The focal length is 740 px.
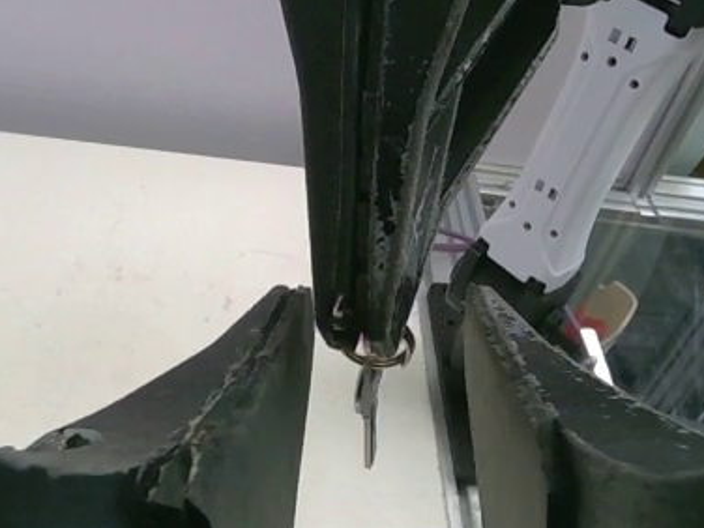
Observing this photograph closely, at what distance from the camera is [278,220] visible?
28.16 inches

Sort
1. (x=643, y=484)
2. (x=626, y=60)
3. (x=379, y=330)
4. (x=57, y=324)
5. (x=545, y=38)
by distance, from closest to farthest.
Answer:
1. (x=643, y=484)
2. (x=379, y=330)
3. (x=545, y=38)
4. (x=626, y=60)
5. (x=57, y=324)

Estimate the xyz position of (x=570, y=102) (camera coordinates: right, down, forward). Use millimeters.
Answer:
(132, -98, 433)

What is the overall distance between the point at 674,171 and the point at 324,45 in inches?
35.75

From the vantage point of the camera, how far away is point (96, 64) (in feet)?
2.44

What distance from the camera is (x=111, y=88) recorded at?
2.502 feet

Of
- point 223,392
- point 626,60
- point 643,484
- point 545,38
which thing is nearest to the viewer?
point 643,484

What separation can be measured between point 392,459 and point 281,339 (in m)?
0.46

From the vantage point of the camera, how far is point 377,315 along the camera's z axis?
114 millimetres

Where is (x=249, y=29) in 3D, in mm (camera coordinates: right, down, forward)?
(-101, -233, 718)

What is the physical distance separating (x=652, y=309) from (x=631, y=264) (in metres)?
0.07

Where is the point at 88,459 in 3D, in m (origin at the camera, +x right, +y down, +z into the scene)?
(-0.022, 0.017, 0.065)

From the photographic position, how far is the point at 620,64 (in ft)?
1.32

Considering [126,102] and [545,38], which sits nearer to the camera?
[545,38]

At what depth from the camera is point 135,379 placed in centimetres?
56.1

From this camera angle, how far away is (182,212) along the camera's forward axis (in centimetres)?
70.0

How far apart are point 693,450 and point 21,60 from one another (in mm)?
794

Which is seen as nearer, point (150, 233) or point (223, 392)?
point (223, 392)

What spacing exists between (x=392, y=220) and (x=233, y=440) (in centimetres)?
4.3

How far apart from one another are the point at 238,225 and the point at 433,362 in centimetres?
22.6

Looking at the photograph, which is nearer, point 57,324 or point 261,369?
point 261,369

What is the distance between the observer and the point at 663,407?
0.63m

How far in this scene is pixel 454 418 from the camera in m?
0.58
